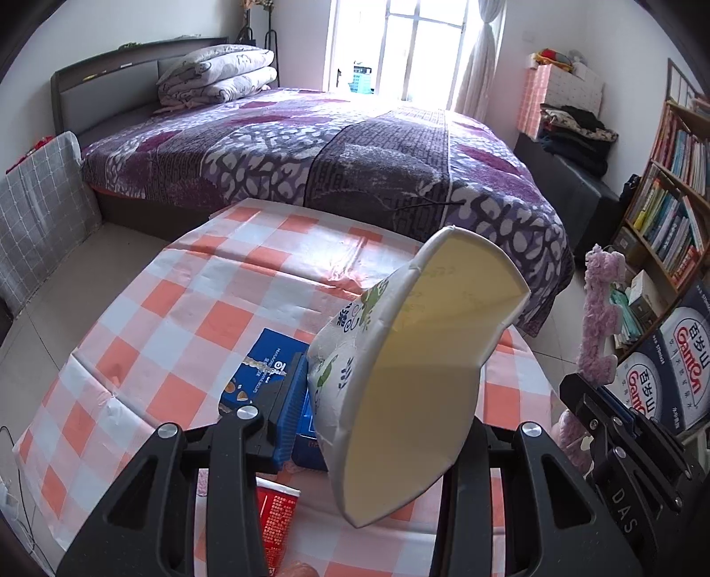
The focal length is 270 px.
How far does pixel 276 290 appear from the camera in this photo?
1.099ft

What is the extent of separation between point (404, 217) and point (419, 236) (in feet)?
0.14

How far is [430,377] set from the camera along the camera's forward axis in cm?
6.6

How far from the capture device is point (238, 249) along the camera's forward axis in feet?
1.24

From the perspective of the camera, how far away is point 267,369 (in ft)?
0.82

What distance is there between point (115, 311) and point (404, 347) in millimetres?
410

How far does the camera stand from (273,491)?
158 mm

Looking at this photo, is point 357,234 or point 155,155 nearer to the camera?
point 357,234

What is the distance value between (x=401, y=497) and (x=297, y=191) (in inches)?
20.65

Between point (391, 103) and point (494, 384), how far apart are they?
1.47 meters

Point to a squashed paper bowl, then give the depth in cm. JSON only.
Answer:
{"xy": [413, 382], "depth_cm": 6.5}

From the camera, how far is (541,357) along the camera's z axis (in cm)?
61.8

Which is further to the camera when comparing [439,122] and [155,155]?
[439,122]

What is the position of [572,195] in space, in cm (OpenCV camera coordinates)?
(106.9, -47.1, 92.3)

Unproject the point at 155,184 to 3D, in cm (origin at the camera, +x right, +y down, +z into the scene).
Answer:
(-55.2, -31.1, 58.9)

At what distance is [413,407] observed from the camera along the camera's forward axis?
0.06 m

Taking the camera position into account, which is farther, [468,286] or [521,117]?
[521,117]

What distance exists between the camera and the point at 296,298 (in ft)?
1.08
